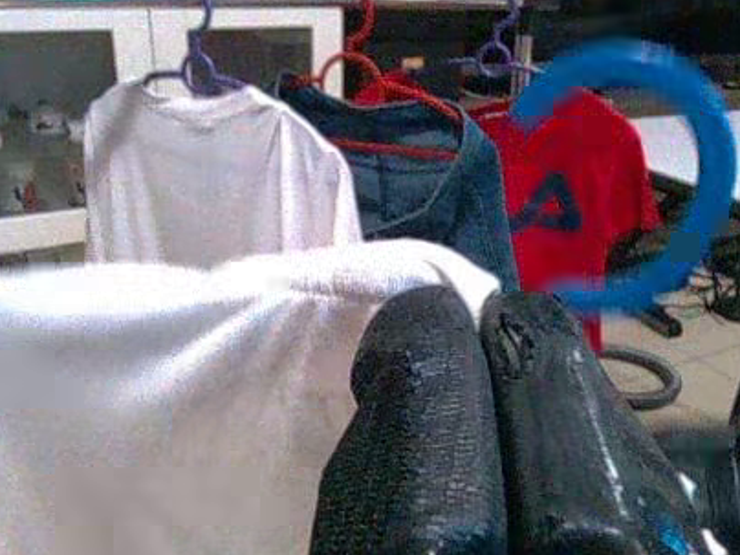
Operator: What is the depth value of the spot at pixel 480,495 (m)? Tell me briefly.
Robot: The spot at pixel 480,495 sits 0.059 metres from the camera.
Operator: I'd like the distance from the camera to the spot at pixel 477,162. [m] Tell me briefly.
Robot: The z-distance from the camera to the spot at pixel 477,162 is 0.771 metres.
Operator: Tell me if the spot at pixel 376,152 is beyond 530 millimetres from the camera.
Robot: Yes.
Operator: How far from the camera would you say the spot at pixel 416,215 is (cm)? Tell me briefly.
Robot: Seen from the camera, the spot at pixel 416,215 lies at a depth of 76.7 centimetres.
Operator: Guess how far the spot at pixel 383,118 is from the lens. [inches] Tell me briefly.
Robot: Measured from the camera, the spot at pixel 383,118 is 31.7 inches away.
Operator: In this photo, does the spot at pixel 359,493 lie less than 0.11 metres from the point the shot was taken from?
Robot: Yes.
